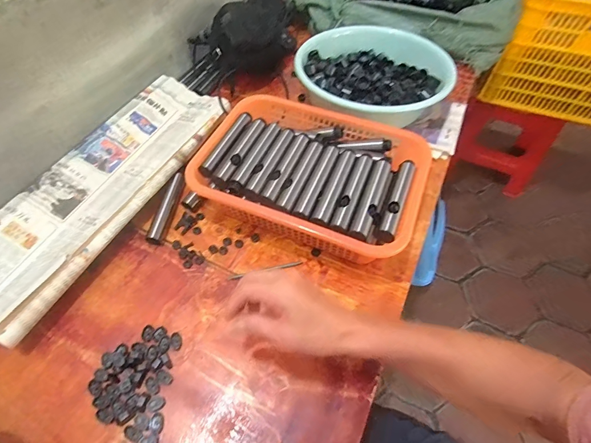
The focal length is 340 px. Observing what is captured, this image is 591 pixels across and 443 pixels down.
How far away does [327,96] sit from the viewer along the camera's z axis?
63.5 cm

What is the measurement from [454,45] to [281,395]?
0.859 meters

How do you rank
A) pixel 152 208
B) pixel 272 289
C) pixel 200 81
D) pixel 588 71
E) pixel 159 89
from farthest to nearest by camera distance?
pixel 588 71 > pixel 200 81 > pixel 159 89 > pixel 152 208 > pixel 272 289

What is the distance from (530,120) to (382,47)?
109.8 cm

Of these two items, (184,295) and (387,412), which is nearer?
(184,295)

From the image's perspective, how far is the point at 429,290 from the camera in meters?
1.259

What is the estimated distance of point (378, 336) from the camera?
0.356m

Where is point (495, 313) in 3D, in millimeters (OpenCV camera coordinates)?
(656, 307, 1201)

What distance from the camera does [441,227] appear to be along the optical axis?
1.156 metres

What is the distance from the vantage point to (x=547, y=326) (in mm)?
1156

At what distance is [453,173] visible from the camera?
4.859 ft

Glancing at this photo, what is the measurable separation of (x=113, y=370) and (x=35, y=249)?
0.742 ft

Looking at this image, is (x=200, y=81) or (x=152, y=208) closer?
(x=152, y=208)

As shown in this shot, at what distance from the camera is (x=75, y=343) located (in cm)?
43.9

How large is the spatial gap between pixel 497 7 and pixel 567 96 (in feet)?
1.179

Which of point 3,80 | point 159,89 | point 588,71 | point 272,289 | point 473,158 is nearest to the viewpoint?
point 272,289

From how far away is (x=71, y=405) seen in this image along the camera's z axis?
0.394 m

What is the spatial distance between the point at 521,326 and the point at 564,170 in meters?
0.836

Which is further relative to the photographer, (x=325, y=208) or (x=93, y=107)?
(x=93, y=107)

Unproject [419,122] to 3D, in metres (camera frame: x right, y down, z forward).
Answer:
(0.256, -0.207, 0.739)

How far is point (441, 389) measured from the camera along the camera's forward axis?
0.387m

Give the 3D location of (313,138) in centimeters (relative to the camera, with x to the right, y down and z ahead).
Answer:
(2.9, -14.1, 58.5)

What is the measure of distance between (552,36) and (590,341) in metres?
0.886
